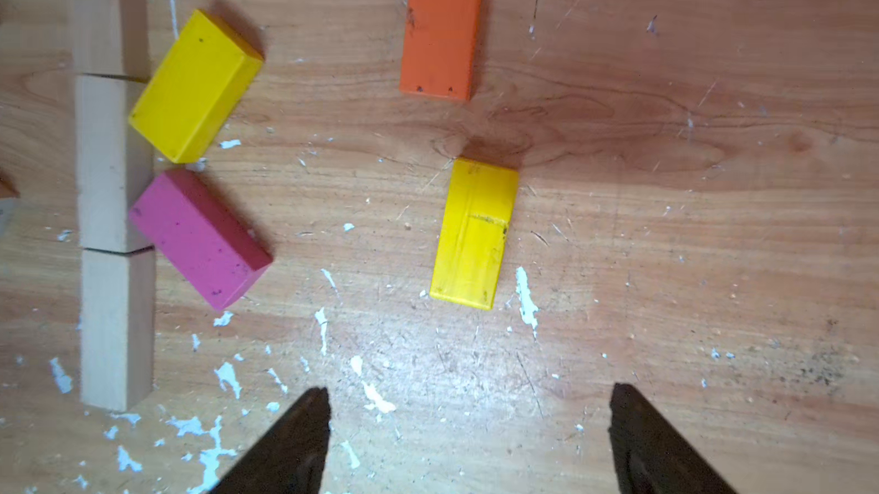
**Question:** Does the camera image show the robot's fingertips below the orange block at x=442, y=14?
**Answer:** Yes.

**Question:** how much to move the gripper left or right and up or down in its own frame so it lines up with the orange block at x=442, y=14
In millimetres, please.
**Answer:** Left 13 millimetres; up 81 millimetres.

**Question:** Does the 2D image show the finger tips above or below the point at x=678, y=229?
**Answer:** Below.

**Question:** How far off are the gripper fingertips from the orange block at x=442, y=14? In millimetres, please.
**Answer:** Roughly 135 millimetres.

